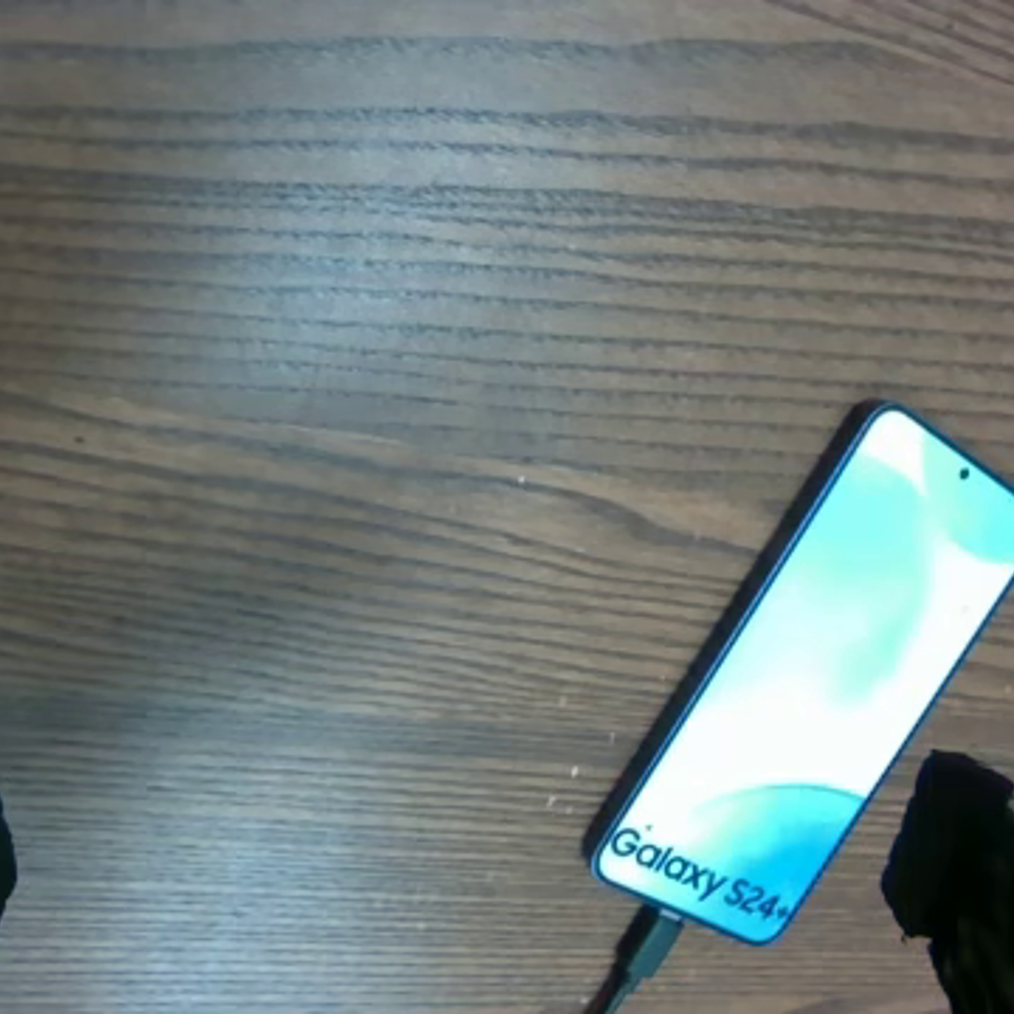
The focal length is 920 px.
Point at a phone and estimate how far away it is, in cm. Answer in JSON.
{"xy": [908, 536], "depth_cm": 25.6}
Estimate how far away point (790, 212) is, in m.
0.234
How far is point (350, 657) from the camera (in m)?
0.234
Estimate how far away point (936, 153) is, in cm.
24.0
